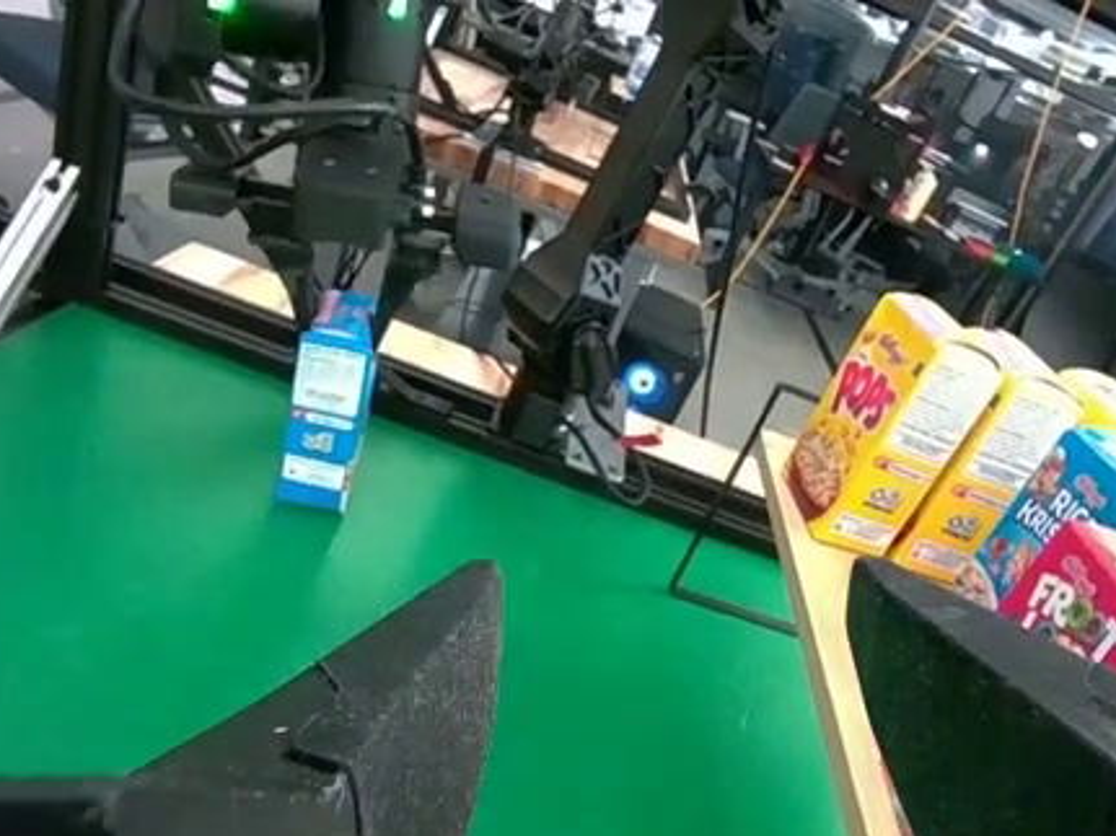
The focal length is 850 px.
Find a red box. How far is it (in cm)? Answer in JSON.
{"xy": [1106, 596], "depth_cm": 24.3}
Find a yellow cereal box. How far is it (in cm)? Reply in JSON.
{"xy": [917, 379], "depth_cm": 41.3}
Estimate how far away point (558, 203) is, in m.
1.555
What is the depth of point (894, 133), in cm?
413.2
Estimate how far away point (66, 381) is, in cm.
55.5
